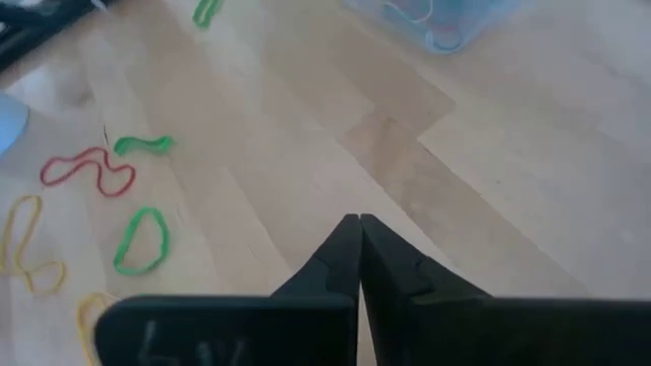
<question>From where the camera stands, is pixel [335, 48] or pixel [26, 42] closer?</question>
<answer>Pixel [335, 48], it seems.</answer>
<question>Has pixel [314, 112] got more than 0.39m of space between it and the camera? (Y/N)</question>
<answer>N</answer>
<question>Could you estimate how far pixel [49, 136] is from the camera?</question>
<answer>Depth: 0.41m.</answer>
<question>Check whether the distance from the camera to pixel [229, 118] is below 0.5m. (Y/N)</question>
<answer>Y</answer>
